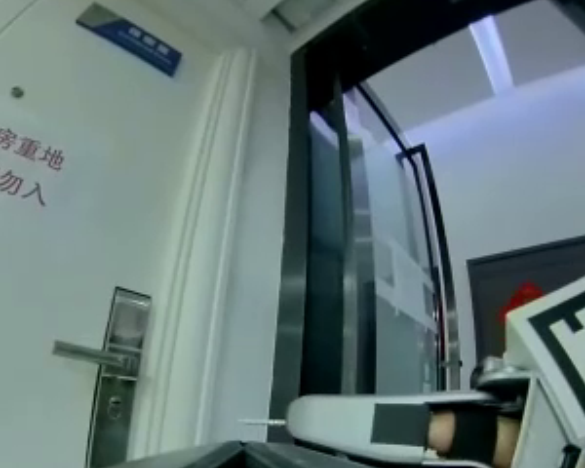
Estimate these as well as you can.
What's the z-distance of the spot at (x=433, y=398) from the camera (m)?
approximately 0.115 meters

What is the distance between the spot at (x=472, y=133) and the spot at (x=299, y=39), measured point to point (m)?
approximately 3.089 meters

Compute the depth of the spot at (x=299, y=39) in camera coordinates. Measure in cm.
approximately 147.8 centimeters

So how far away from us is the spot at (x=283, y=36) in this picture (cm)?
approximately 144.9 centimeters

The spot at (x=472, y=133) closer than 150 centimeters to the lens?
no

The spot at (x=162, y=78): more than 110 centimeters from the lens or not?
no

